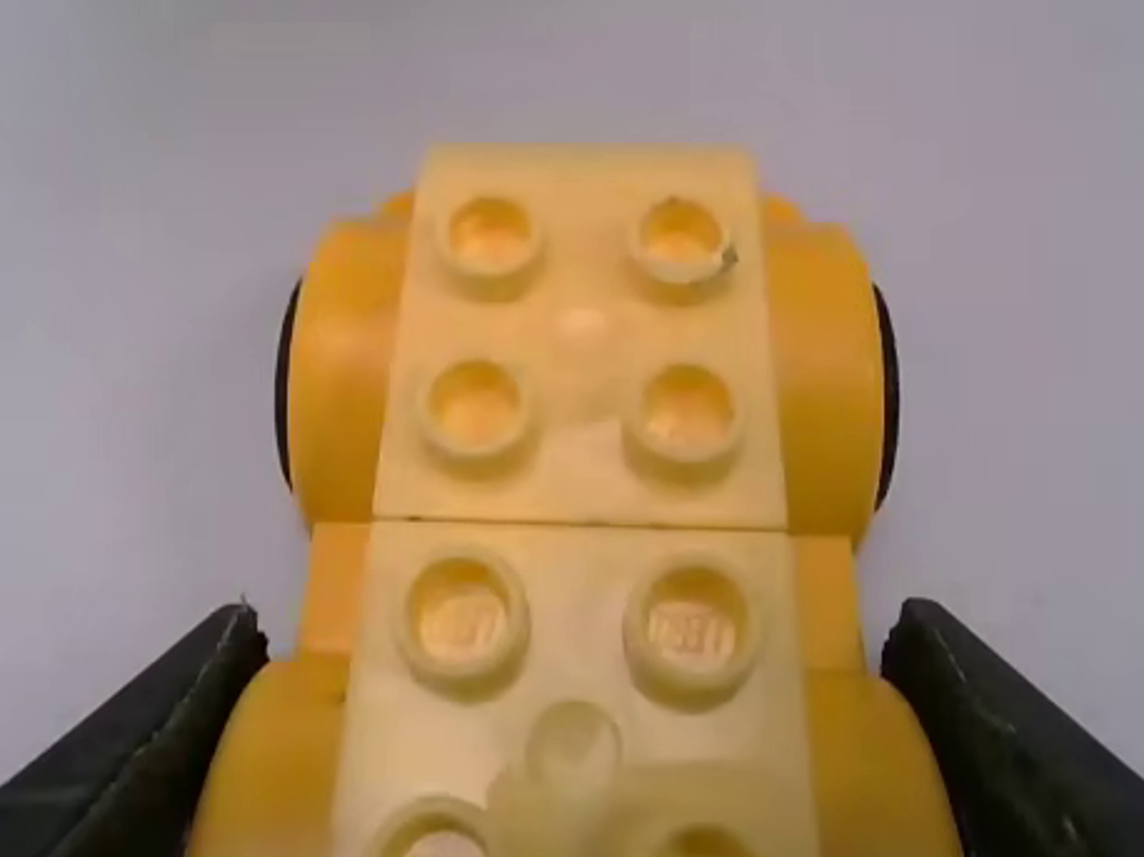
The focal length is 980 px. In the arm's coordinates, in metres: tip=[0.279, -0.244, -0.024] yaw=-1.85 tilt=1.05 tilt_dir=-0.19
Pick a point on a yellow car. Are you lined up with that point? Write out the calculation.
Yellow car: at (583, 343)
Where the gripper would land, going straight down: (556, 665)
Offset right in the image ≈ 0.007 m
Offset up in the image ≈ 0.020 m
Image right, in the arm's axes = (cos(yaw), sin(yaw)) = (cos(-1.85), sin(-1.85)) = (-0.276, -0.961)
Image up, in the arm's axes = (-sin(yaw), cos(yaw)) = (0.961, -0.276)
Move = offset right · image right + offset up · image up = 0.007 · (-0.276, -0.961) + 0.020 · (0.961, -0.276) = (0.017, -0.012) m
New position = tip + move = (0.279, -0.244) + (0.017, -0.012) = (0.296, -0.256) m
Length of the move = √(0.017² + (-0.012)²) = 0.021 m
Lined up (within 0.02 m)? 0.021 ≥ 0.02, so no
